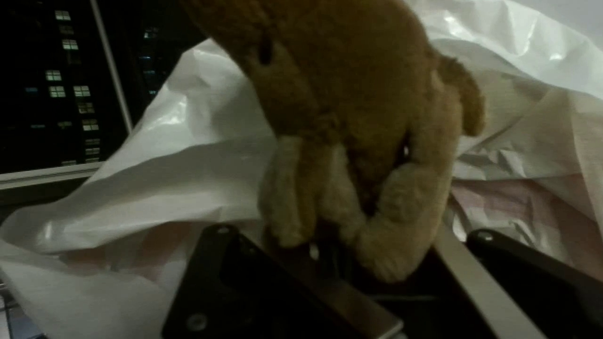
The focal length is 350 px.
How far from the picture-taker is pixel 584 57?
140 mm

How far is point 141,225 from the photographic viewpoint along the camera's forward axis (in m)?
0.142

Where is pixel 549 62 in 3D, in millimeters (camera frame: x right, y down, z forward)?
(101, -45, 142)

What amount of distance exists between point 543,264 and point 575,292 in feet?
0.042

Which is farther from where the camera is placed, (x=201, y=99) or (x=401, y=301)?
(x=201, y=99)

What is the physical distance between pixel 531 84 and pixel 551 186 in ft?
0.164

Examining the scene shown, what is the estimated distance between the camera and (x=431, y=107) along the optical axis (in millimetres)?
88

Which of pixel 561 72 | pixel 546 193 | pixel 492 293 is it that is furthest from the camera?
pixel 546 193

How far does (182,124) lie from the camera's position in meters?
0.147

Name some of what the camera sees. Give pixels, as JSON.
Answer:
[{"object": "crumpled bag", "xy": [189, 146]}, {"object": "brown plush toy", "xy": [358, 79]}]

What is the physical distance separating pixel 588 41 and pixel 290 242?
150 millimetres

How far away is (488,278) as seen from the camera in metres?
0.094

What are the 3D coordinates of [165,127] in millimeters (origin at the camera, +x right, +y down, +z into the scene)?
(-57, -18, 145)

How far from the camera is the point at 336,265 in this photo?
100 millimetres

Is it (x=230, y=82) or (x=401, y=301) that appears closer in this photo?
(x=401, y=301)

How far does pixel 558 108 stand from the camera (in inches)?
5.55

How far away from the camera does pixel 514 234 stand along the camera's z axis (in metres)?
0.177
